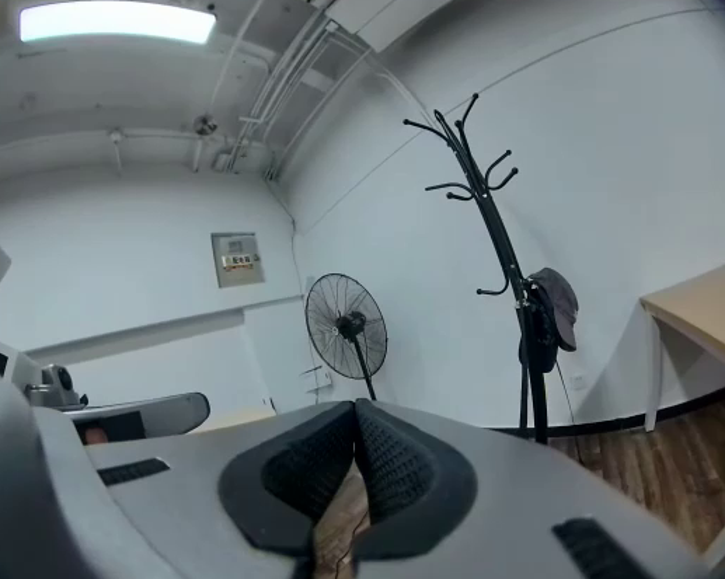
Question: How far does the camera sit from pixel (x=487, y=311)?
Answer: 4.0 ft

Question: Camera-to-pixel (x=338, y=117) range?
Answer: 5.9 ft

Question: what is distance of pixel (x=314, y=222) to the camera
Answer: 7.3 ft

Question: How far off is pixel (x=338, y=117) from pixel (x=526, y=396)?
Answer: 8.3 ft

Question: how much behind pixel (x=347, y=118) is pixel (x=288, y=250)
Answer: 2.3 ft

